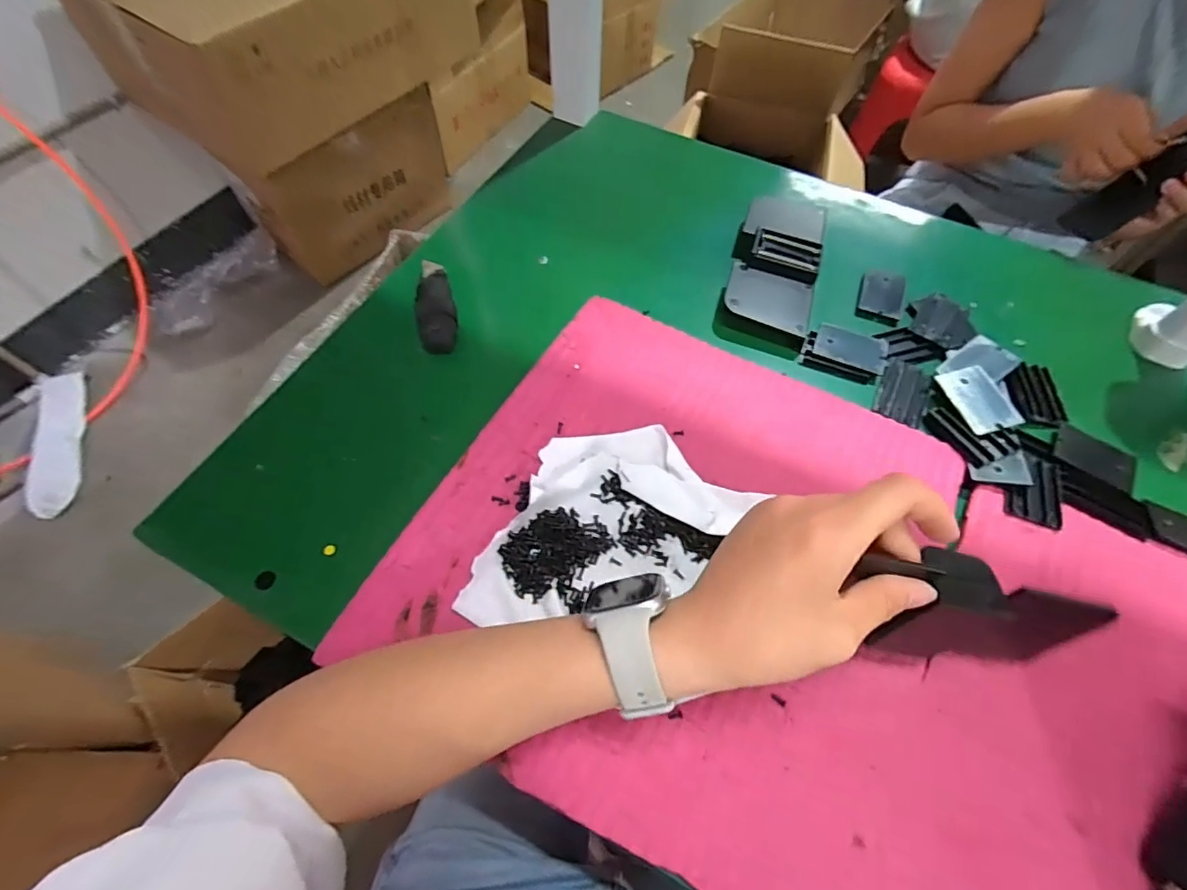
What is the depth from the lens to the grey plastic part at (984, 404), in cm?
39.4
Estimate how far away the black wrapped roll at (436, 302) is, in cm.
43.3
